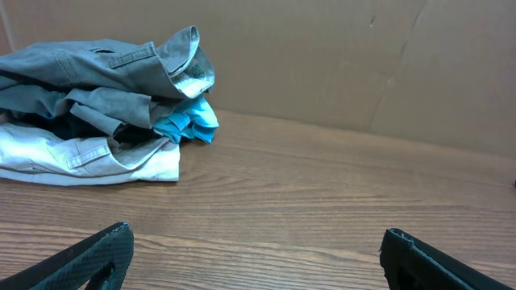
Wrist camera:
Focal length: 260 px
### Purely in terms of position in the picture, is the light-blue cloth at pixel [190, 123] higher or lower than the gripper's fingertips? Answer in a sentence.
The light-blue cloth at pixel [190, 123] is higher in the picture.

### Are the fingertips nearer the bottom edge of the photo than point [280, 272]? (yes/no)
No.

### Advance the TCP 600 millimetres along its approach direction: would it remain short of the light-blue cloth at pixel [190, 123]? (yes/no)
No

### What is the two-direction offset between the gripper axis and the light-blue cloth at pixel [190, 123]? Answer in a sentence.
The alignment correction needed for the light-blue cloth at pixel [190, 123] in the tool frame is 115 millimetres left and 89 millimetres down.

